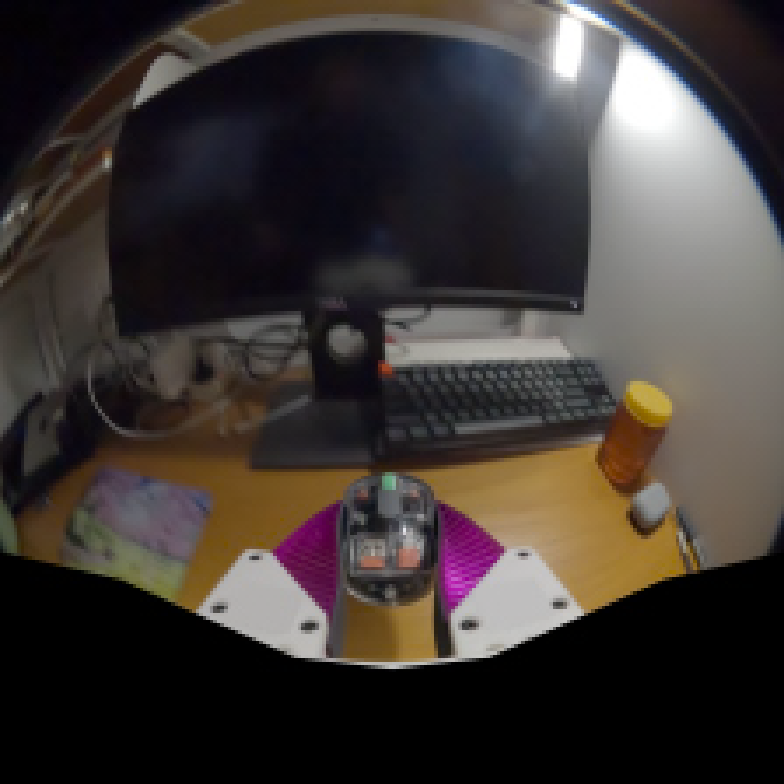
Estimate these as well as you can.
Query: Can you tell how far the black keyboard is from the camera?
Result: 0.356 m
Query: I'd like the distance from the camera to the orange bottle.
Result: 0.258 m
